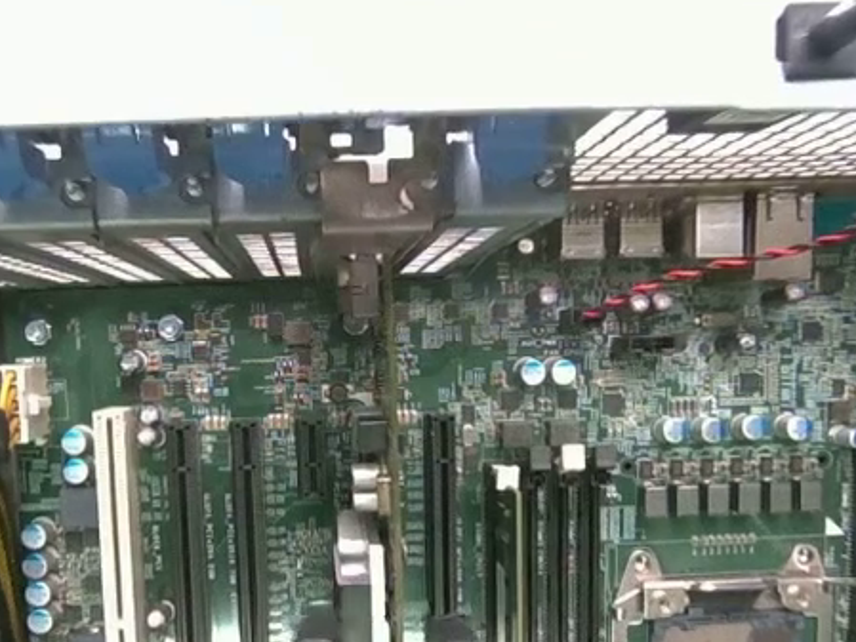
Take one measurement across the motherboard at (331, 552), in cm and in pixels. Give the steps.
Real span: about 27.3 cm
Endpoints: (27, 587), (853, 494)
Apparent span = sqrt((853 - 27)^2 + (587 - 494)^2) = 831 px
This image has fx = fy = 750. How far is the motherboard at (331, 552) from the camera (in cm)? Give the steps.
Depth = focal length * real span / apparent span = 750 * 27.3 / 831 = 24.6 cm
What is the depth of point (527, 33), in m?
0.089
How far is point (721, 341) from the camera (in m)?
0.244
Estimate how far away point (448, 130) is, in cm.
12.8
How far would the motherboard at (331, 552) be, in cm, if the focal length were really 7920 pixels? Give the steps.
Depth = focal length * real span / apparent span = 7920 * 27.3 / 831 = 260.2 cm
